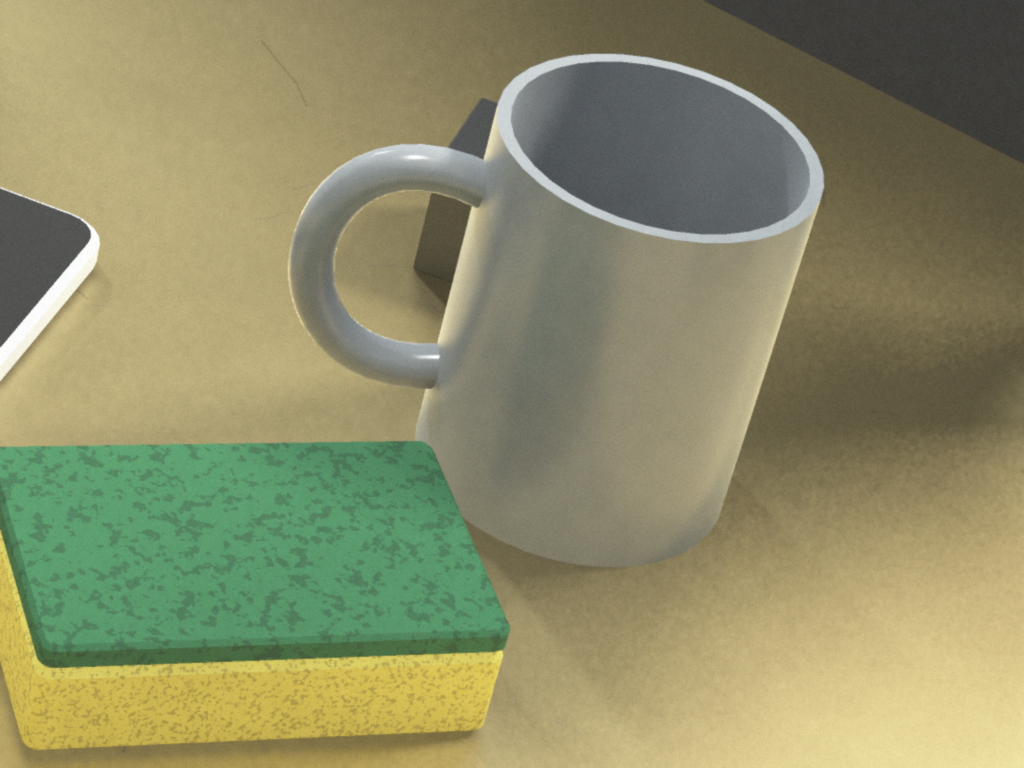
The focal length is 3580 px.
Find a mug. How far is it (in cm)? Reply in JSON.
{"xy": [585, 306], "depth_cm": 74.1}
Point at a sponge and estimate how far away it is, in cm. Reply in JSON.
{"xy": [239, 594], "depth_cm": 70.1}
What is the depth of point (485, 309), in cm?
75.9
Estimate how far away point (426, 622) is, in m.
0.707
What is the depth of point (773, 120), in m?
0.776
